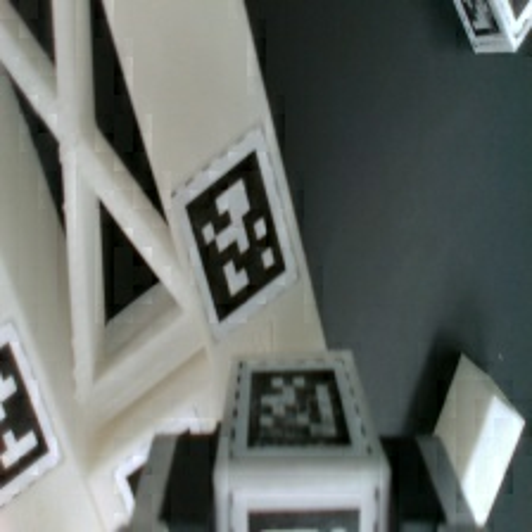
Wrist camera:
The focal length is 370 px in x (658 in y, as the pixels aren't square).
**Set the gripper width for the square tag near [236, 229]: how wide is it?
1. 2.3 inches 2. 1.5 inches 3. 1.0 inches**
3

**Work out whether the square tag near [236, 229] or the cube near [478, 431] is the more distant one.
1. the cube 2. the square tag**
1

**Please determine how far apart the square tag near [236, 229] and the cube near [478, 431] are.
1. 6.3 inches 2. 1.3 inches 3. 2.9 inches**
1

